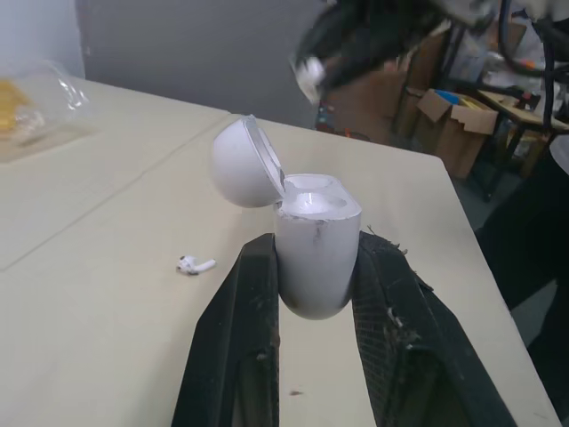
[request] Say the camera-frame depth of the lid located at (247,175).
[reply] 8 cm
